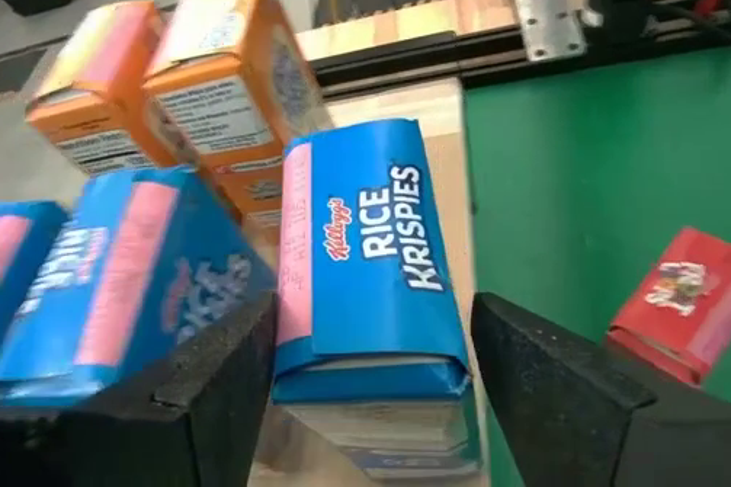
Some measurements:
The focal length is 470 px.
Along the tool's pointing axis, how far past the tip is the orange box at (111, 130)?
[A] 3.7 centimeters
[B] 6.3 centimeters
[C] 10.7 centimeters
C
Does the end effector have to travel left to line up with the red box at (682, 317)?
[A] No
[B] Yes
A
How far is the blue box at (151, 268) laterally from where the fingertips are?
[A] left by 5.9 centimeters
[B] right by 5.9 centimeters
A
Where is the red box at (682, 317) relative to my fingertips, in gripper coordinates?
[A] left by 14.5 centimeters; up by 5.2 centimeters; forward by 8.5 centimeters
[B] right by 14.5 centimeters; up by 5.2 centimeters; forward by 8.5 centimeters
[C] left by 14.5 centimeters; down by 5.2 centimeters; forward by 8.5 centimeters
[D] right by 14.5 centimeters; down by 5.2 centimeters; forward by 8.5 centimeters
D
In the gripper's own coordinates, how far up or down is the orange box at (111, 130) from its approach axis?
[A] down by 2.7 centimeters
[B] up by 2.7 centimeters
B
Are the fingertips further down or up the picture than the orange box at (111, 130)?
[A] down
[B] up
A
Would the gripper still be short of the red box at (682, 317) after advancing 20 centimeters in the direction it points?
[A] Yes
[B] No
B
